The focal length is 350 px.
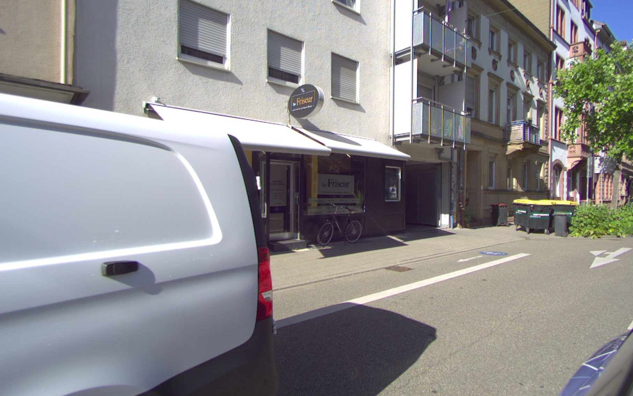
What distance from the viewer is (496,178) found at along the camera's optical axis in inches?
709

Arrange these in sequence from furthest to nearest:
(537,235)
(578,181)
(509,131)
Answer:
(578,181)
(509,131)
(537,235)

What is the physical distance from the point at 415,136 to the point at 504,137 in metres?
9.34

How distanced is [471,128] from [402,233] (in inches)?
267

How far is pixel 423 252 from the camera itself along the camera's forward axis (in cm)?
928

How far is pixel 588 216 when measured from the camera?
13644 mm

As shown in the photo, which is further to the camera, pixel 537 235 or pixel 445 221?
pixel 445 221

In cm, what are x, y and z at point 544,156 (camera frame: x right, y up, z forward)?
(1465, 255, 2208)

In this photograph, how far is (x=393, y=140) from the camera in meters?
11.9

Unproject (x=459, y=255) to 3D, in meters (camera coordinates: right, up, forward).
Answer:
(3.76, -1.44, 9.08)

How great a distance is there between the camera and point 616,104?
13.6 meters

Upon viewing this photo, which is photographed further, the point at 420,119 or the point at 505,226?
the point at 505,226

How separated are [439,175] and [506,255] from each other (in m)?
6.58

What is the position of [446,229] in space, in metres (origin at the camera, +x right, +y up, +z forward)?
(5.25, -1.22, 13.90)

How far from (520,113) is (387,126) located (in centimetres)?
1205

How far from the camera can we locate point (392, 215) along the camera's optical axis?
12.2m

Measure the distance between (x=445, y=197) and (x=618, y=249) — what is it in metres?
6.10

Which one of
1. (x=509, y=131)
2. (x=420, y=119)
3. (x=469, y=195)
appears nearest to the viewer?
(x=420, y=119)

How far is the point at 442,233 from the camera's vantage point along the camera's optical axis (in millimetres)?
12875

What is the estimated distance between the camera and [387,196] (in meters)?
12.2

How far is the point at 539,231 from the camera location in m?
14.5

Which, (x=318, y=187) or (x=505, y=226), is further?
(x=505, y=226)

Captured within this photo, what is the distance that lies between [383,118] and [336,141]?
3.75 metres
